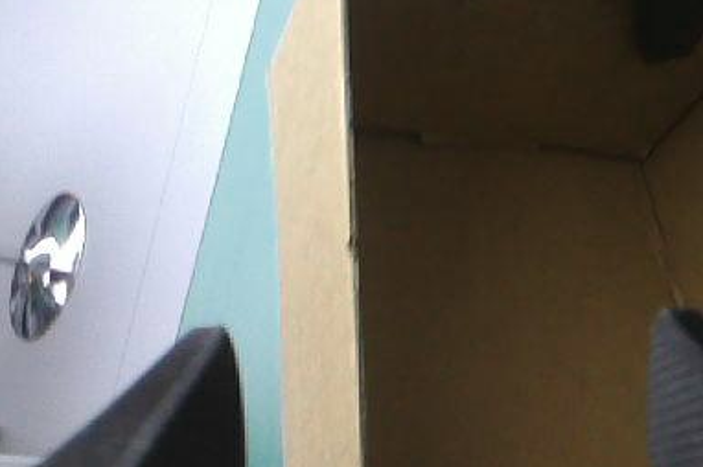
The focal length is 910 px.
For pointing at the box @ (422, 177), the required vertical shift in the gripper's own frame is down.
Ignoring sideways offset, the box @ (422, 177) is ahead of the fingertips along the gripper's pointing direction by 9.4 inches.
